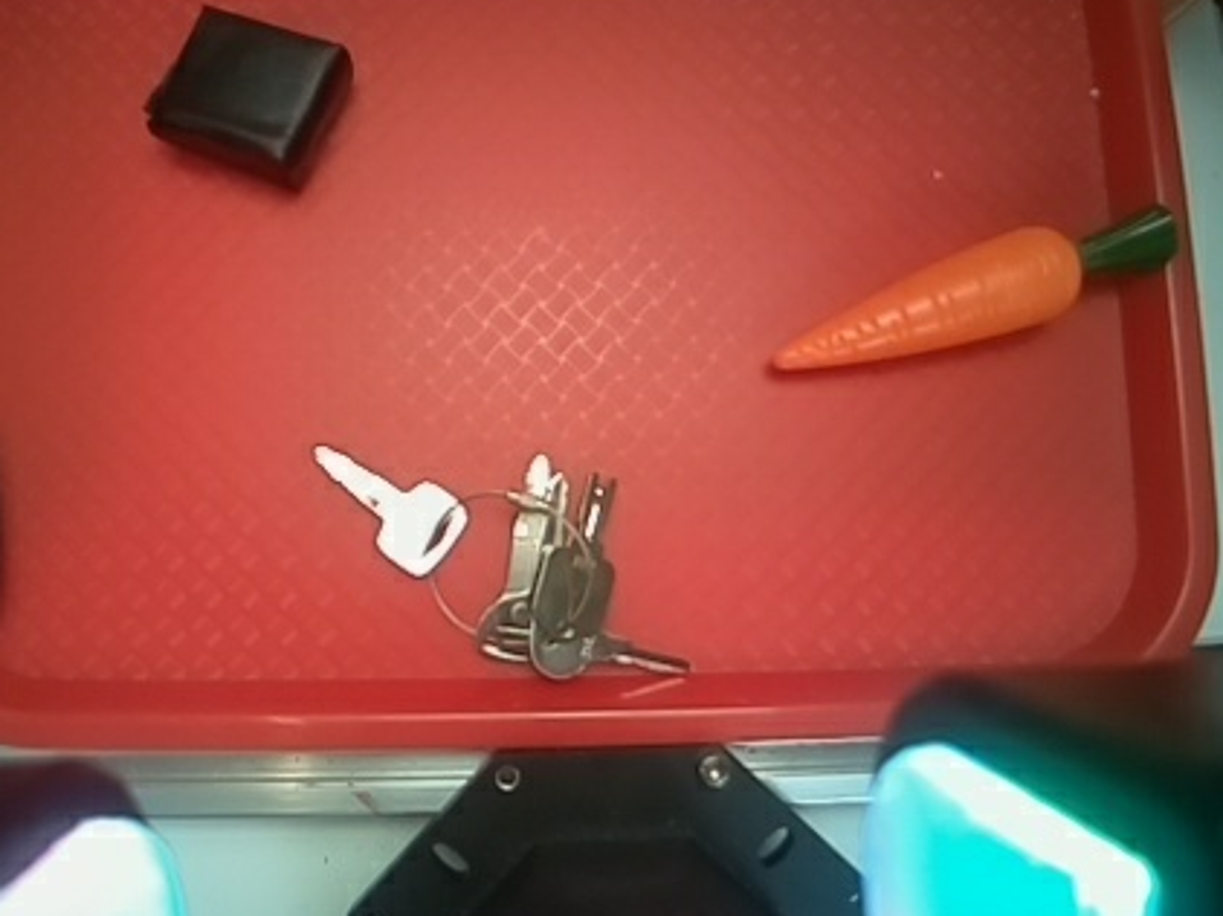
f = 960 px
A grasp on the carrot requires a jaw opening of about 2.7 cm.
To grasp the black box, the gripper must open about 5.0 cm.
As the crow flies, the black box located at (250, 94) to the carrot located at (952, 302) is 22.0 cm.
